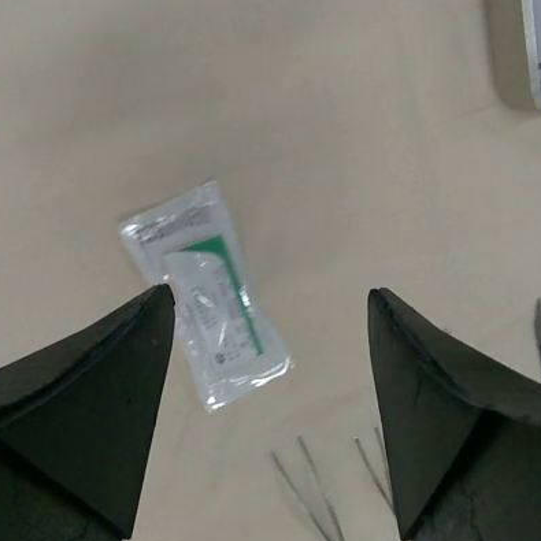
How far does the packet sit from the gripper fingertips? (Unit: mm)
about 178 mm

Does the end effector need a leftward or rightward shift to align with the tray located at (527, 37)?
right

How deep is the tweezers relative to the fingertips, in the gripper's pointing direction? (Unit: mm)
about 18 mm

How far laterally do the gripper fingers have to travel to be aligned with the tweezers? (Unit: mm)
31 mm to the right

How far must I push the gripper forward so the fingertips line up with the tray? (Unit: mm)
about 212 mm

